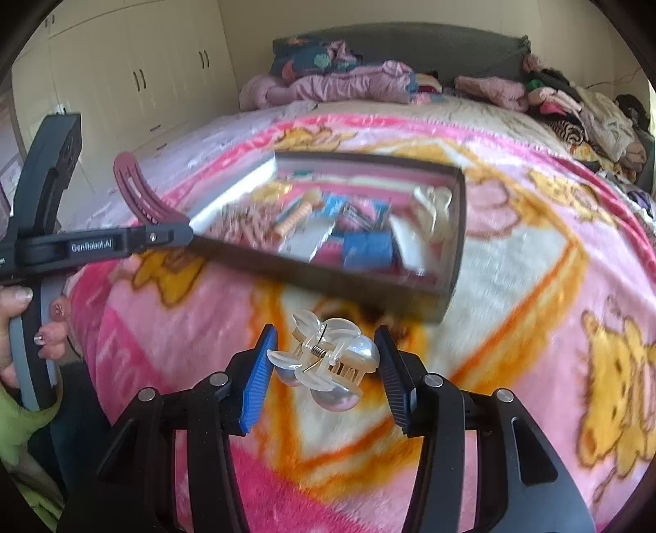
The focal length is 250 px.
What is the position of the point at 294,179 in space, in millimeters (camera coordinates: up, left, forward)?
(142, 50, 379)

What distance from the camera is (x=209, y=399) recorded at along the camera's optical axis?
64 millimetres

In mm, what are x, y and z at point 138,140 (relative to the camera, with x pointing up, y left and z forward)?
(1143, 1657, 1542)

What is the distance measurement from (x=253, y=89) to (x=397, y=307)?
172.9 centimetres

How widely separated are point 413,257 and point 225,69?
3.113m

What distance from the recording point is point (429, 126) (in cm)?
55.8

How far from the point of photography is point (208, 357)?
7.15 inches

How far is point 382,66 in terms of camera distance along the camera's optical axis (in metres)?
0.923

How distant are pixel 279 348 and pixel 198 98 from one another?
9.220ft

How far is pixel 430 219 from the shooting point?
0.728ft

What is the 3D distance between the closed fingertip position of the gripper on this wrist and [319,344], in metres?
0.028

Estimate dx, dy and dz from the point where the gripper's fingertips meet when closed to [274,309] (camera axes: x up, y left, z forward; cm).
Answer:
(0.3, 4.4, 7.6)

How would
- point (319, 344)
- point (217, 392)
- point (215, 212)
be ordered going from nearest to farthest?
point (217, 392), point (319, 344), point (215, 212)

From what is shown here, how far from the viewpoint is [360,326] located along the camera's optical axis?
184 millimetres

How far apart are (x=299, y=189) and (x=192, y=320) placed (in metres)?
0.231

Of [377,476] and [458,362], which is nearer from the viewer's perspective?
[377,476]

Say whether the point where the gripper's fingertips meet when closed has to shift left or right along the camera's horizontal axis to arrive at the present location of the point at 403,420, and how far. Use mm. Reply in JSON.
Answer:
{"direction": "right", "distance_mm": 24}

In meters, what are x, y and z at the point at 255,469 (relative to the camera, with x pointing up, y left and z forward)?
(-0.130, 0.046, 0.121)

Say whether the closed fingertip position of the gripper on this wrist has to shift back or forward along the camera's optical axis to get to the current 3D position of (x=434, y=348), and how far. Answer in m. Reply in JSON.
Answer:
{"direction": "forward", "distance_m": 0.032}

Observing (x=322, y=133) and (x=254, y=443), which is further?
(x=322, y=133)

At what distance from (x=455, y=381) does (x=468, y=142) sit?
0.546 m

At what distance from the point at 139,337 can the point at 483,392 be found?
30.8cm

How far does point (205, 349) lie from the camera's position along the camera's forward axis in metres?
0.187

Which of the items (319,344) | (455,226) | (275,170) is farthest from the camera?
(275,170)

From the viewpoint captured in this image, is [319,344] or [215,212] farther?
[215,212]

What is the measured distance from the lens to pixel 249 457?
12.7 cm

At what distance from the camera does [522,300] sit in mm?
166
